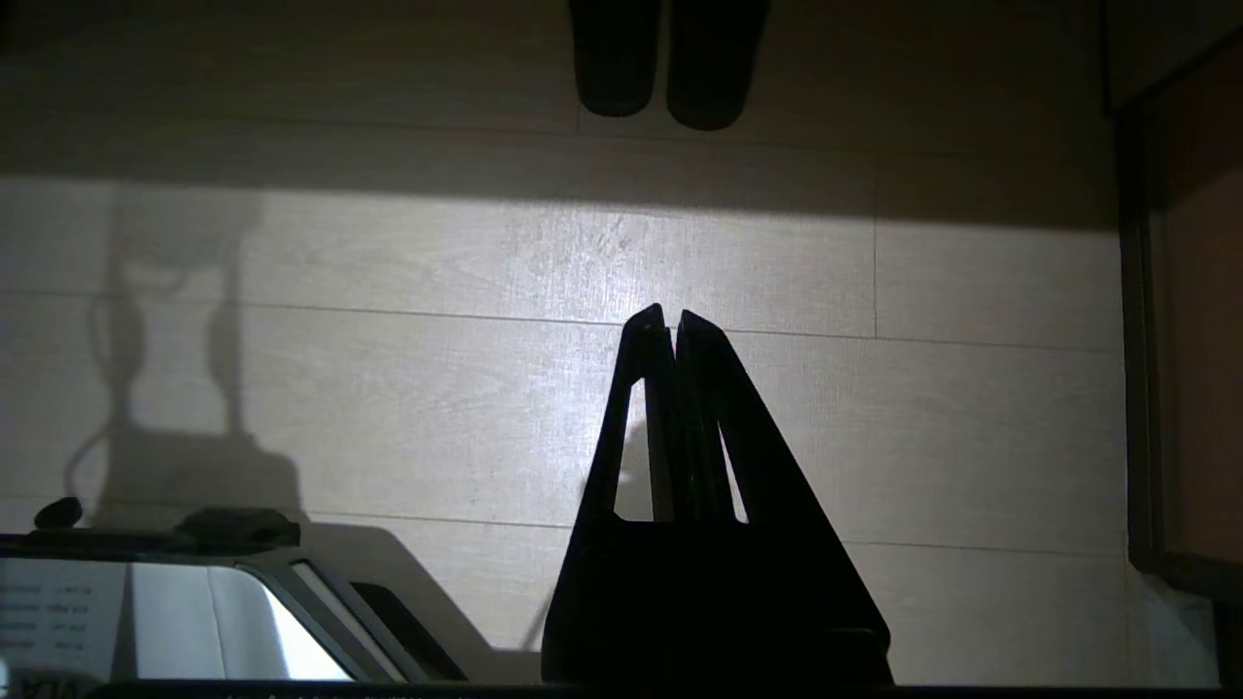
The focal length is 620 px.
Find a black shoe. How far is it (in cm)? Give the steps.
Position in the image: (627, 64)
Opposite edges: (575, 58), (655, 58)
Span in pixels = 655 - 575 = 80 px
Real span: about 8.4 cm
Distance = focal length * real span / span in pixels = 620 * 8.4 / 80 = 65.1 cm
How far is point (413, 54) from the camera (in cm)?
65.6
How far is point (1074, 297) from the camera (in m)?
0.624
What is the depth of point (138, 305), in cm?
62.0
